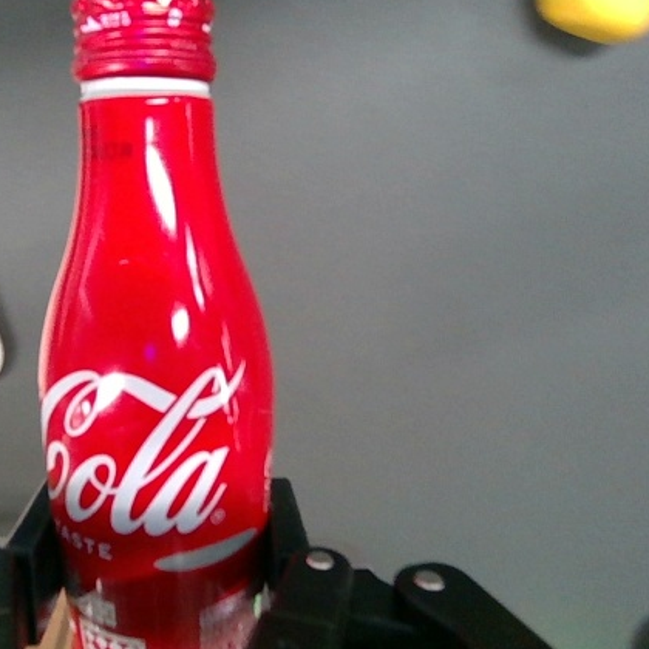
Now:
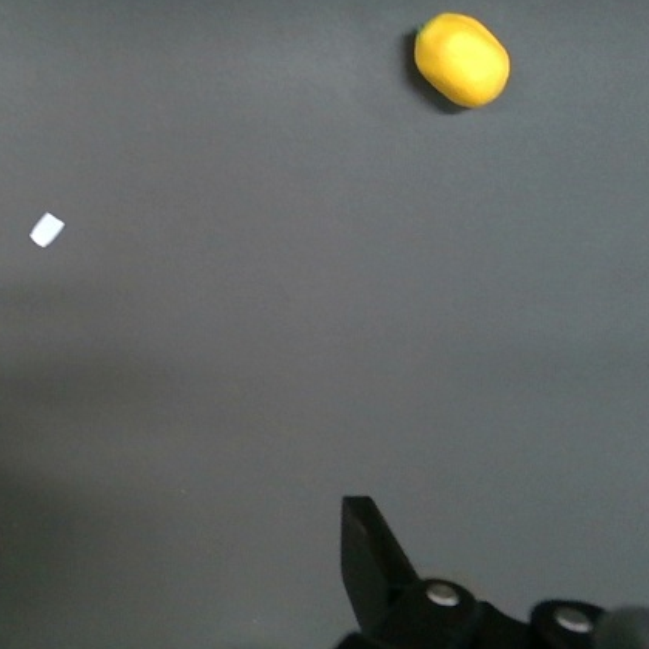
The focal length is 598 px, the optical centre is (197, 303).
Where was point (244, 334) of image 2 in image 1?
[429, 358]
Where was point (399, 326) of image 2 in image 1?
[593, 298]
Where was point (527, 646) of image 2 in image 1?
on the gripper
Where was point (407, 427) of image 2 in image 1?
[627, 399]
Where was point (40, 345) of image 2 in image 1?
hidden
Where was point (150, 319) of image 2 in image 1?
[326, 373]
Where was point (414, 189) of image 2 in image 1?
[574, 149]
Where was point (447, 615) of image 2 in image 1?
on the gripper
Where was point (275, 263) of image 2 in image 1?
[444, 275]
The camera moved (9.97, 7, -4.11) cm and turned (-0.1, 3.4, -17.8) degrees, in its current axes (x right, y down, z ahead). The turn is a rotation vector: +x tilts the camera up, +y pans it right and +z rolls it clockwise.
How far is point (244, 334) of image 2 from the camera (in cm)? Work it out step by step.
Match in image 1: (429, 358)
Lens distortion: small
Corrected for the turn = (429, 358) rotated by (0.1, -3.4, 17.8) degrees = (363, 417)
Shift in x = 363 - 244 = 119 px
Pixels from centre = 363 - 197 = 166 px
Depth = (focal length * move right - pixels from centre * move ahead) / shift = (598 * 9.97 - 166 * (-4.11)) / 119 = (5962.06 - (-682.26)) / 119 = 6644.32 / 119 = 55.8 cm
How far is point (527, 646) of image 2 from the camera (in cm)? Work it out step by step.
Match in image 1: it moves with the camera, so can't triangulate
Estimated depth: about 9.0 cm
